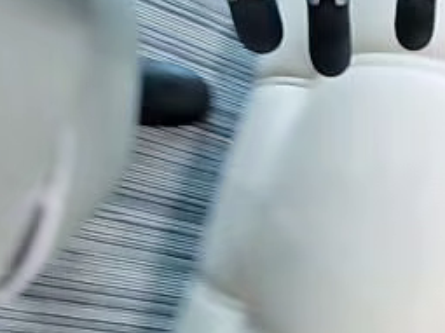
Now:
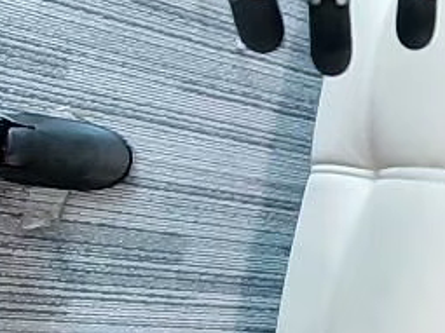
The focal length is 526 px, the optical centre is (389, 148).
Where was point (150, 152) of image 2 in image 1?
hidden
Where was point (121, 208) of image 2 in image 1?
hidden
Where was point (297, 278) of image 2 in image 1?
[229, 188]
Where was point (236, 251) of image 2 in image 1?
[170, 172]
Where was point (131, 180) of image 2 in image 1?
hidden
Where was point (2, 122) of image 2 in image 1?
out of view
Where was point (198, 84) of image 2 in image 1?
out of view
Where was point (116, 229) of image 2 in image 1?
hidden
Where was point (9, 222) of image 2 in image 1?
out of view
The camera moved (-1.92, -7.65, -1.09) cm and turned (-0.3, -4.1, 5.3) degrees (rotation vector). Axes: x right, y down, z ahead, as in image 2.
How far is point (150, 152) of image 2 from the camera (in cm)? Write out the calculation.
Match in image 1: hidden, so can't triangulate
Estimated depth ≈ 57.8 cm
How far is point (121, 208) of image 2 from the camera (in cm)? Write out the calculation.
Match in image 1: hidden, so can't triangulate
Estimated depth ≈ 56.3 cm
